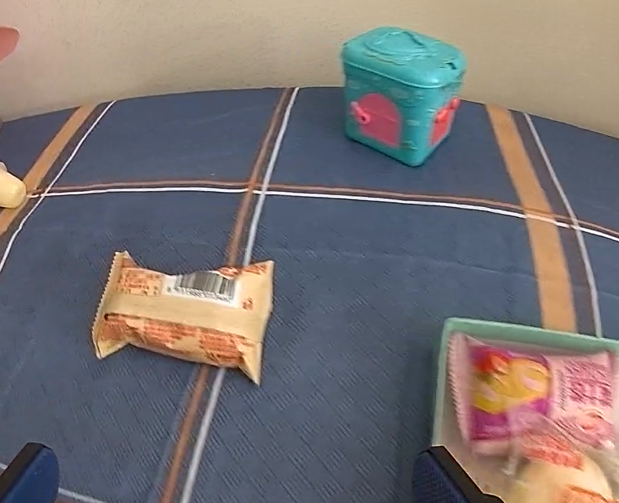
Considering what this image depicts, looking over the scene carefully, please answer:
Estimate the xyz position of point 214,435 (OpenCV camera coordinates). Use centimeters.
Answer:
(-4.6, 9.2, 19.7)

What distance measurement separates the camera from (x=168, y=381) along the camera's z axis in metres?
0.215

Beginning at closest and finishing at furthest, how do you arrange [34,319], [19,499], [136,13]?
[19,499] → [34,319] → [136,13]

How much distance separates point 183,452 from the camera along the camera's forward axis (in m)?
0.190

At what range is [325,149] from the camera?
33.4 cm

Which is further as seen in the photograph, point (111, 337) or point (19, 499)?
point (111, 337)

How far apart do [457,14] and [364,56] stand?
0.166 m

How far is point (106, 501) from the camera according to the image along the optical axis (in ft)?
0.561

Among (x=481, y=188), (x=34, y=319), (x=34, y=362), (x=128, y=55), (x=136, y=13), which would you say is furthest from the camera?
(x=128, y=55)

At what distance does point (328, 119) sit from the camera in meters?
0.364

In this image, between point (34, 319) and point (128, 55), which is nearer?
point (34, 319)

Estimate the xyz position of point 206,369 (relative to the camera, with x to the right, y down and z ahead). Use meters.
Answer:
(-0.055, 0.064, 0.220)

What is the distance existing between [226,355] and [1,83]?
49.2 cm

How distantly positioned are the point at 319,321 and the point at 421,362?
0.200 ft

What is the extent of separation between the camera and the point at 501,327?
20.1 centimetres

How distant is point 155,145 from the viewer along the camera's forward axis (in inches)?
13.76

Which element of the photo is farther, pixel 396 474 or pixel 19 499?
pixel 396 474

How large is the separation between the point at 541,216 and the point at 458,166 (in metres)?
0.076

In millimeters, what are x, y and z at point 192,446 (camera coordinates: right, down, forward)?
(-57, 98, 193)

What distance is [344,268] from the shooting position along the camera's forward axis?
0.846ft

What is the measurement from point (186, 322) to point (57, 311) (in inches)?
4.39

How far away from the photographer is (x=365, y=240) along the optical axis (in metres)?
0.271

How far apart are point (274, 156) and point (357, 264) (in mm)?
121
